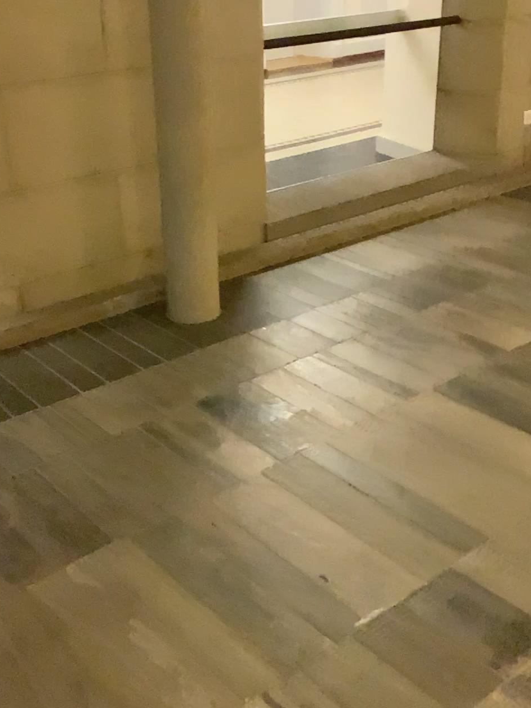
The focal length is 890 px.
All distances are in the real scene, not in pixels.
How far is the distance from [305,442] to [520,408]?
0.72m

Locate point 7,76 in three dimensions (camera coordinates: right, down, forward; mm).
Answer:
(-994, -1065, 3310)

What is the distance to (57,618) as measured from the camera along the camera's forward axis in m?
2.06

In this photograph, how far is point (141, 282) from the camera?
12.7 feet

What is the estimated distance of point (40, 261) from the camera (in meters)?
3.69

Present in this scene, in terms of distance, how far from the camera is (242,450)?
272 centimetres

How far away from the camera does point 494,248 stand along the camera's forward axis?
14.2ft

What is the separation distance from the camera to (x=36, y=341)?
3.43 meters

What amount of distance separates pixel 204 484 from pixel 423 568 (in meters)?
0.66

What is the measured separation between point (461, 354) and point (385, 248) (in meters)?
1.17

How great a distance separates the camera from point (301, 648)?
1995mm

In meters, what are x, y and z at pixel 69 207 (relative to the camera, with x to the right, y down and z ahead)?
(-0.83, -0.62, 3.70)

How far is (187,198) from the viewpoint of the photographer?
3338 millimetres

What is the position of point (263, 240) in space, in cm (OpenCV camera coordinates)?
(-1, -55, 428)

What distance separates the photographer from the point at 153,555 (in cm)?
227

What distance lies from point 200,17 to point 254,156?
93 cm

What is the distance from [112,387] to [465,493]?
1242 millimetres
